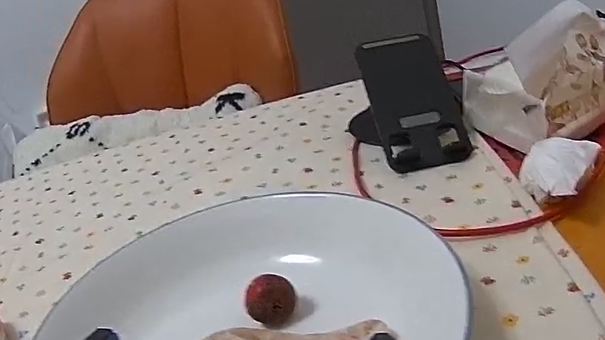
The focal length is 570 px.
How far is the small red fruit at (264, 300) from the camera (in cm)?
28.5
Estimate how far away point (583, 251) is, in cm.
27.0
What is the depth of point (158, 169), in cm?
52.3
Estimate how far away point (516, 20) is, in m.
1.191
